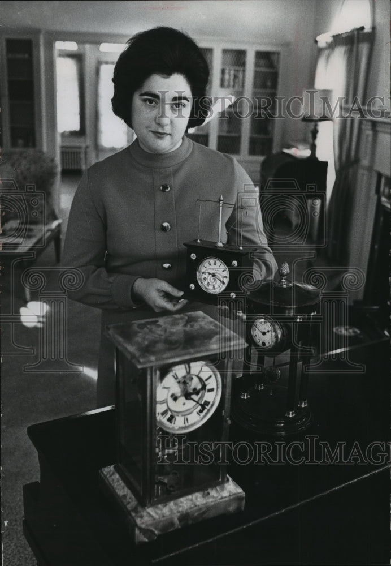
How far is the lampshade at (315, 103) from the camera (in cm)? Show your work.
Edge pixels: (317, 89), (317, 121)
Physical span ~ 10.3 cm
Span in the image = 121 - 89 = 32 px
Focal length ~ 530 px
Distance = focal length * physical span / span in the image = 530 * 10.3 / 32 = 170.6 cm
